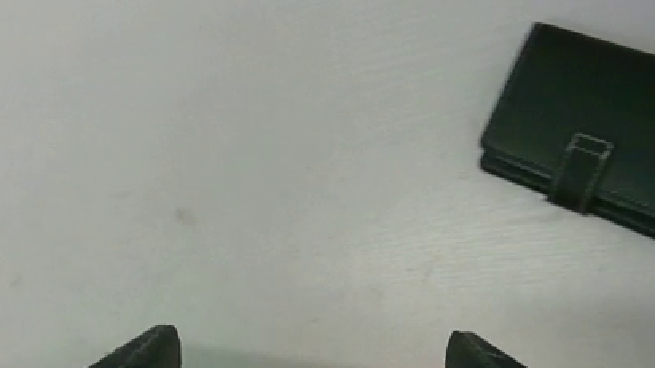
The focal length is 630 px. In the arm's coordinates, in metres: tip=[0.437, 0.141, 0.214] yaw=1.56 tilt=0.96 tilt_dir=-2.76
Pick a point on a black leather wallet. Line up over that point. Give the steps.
Black leather wallet: pixel (611, 128)
Going straight down, the gripper lands at: (508, 292)
Error right in the picture ≈ 0.052 m
Error up in the picture ≈ 0.081 m
Picture right, in the arm's axes = (cos(yaw), sin(yaw)) = (cos(1.56), sin(1.56)) = (0.011, 1.000)
Picture up, in the arm's axes = (-sin(yaw), cos(yaw)) = (-1.000, 0.011)
Move = error right × picture right + error up × picture up = 0.052 × (0.011, 1.000) + 0.081 × (-1.000, 0.011) = (-0.080, 0.053) m
New position = tip + move = (0.437, 0.141) + (-0.080, 0.053) = (0.357, 0.194) m
Distance to move = √((-0.080)² + 0.053²) = 0.096 m
Lined up before moving (within 0.02 m)? 0.096 ≥ 0.02, so no
